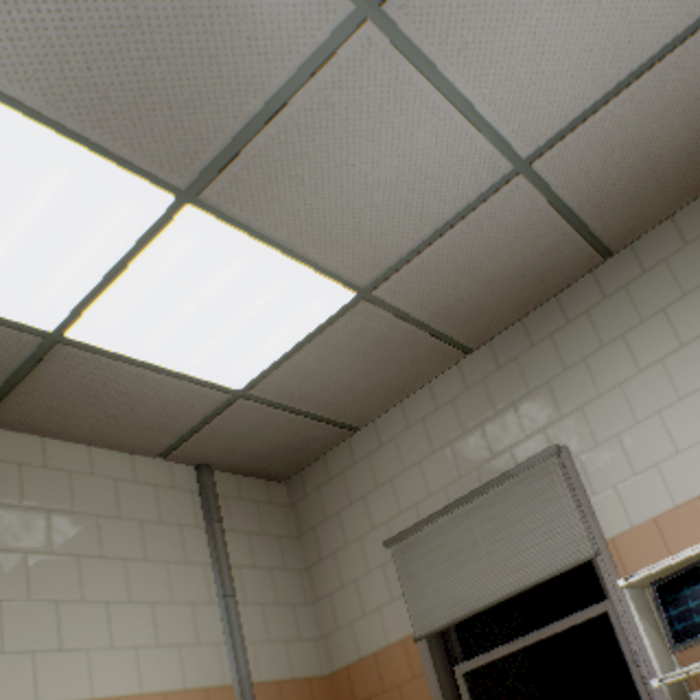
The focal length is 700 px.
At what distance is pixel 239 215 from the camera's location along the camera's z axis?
3.17m

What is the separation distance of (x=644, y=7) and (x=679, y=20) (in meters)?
0.18

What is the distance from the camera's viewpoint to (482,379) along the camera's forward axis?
4.27 meters

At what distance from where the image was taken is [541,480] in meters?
3.68

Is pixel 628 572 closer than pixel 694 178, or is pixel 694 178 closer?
pixel 628 572

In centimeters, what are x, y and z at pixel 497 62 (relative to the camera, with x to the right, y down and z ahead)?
(58, -105, 280)

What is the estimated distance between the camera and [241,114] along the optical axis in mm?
2803

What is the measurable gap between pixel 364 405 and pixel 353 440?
403 millimetres

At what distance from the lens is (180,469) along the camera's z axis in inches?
183

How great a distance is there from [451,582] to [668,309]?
76.5 inches

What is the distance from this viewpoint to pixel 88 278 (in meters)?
3.29

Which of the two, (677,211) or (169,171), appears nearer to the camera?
(169,171)

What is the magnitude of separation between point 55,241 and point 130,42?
90 cm

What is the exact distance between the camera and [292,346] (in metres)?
3.94

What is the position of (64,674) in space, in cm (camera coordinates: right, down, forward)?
(-133, 156, 339)

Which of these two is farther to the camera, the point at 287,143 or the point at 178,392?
the point at 178,392

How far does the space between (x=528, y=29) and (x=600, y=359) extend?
172cm

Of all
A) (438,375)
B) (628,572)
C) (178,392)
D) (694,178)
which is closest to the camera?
(628,572)

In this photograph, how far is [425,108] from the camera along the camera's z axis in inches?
115

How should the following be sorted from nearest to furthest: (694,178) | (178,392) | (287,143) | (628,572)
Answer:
(287,143) < (628,572) < (694,178) < (178,392)

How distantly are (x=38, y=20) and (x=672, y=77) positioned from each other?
2.30 meters

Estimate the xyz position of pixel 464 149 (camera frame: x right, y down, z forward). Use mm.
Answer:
(507, -811, 3100)

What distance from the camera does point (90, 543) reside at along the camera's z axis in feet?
12.8
